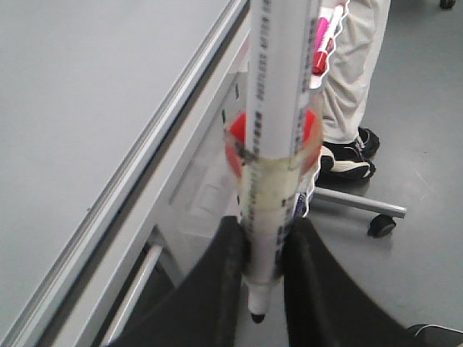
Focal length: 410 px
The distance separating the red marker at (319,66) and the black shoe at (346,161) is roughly 66.1 cm.
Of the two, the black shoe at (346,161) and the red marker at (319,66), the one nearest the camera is the red marker.
